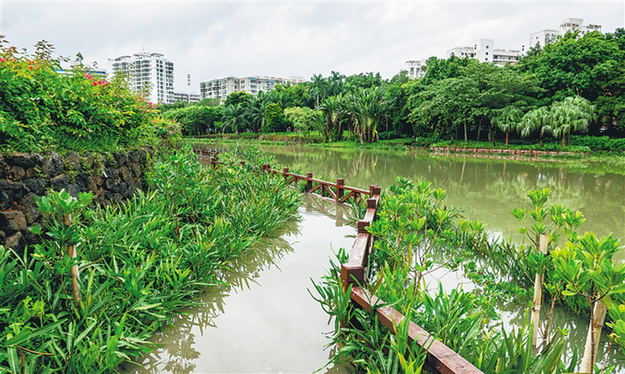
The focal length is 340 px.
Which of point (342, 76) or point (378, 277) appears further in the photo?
point (342, 76)

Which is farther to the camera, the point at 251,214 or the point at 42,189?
the point at 251,214

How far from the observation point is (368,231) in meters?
3.55

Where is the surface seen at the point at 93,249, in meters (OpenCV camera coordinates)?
(-2.13, 0.61, 3.35)

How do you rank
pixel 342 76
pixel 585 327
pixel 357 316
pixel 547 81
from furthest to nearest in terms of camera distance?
pixel 342 76 → pixel 547 81 → pixel 585 327 → pixel 357 316

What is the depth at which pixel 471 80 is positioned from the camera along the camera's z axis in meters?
27.7

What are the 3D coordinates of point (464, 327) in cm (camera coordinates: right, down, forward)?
(108, 100, 246)

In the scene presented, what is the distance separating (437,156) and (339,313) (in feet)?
78.5

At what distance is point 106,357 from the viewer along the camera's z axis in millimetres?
2236

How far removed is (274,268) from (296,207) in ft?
9.16

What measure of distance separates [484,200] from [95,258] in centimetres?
932

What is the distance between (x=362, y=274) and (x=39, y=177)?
320 centimetres

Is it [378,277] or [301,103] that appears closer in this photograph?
[378,277]

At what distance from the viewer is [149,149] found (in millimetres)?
6691

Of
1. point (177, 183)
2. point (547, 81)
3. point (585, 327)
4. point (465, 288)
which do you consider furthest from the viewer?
point (547, 81)

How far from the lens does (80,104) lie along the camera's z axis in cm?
434

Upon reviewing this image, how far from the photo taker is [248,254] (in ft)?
16.8

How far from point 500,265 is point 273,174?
6214 mm

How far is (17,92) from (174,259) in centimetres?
219

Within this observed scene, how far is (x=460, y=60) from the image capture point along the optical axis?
3594cm

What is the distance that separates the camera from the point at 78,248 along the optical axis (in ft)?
10.5

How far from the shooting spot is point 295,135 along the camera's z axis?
46.1 metres

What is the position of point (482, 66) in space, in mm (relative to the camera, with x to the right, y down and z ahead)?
(14009, -9872, 28312)
